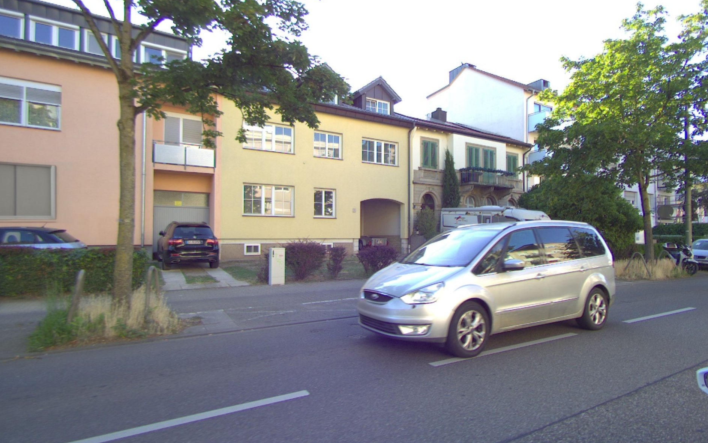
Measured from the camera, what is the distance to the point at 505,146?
27.3 meters

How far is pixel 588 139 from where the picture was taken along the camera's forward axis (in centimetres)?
1188

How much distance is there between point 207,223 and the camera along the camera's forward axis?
709 inches

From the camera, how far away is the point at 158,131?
55.4 feet

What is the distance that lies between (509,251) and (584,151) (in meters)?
11.1

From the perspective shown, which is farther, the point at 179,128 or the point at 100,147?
the point at 179,128

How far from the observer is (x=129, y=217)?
6.07 meters

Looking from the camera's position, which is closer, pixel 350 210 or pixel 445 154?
pixel 350 210

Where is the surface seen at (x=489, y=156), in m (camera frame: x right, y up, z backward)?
(9.44, 4.31, -25.60)

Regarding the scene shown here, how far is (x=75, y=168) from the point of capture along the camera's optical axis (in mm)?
14427

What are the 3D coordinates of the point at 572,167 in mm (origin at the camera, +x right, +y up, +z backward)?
(7657, 1808, -12895)

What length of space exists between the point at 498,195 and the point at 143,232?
21.7 m

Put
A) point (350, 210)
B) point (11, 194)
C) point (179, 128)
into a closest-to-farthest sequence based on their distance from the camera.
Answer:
1. point (11, 194)
2. point (179, 128)
3. point (350, 210)

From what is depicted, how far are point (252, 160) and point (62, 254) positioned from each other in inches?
401

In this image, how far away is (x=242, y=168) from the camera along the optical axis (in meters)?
17.6

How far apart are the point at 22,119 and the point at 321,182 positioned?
12.2 meters

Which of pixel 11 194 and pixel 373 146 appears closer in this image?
pixel 11 194

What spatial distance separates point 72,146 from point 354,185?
12.6m

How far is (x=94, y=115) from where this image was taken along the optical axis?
48.4ft

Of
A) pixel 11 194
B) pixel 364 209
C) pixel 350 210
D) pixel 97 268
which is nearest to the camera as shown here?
pixel 97 268

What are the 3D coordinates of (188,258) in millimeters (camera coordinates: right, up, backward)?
(-5713, -1215, -12811)

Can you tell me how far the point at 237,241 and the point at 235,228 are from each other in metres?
0.59

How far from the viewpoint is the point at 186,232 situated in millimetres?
12741
